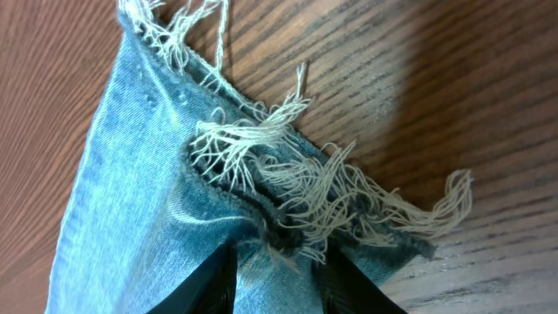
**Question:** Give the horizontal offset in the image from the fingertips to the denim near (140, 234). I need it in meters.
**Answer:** 0.069 left

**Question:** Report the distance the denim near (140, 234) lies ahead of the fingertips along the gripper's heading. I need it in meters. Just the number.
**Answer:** 0.041

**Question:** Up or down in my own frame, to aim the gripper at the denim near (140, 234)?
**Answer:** down

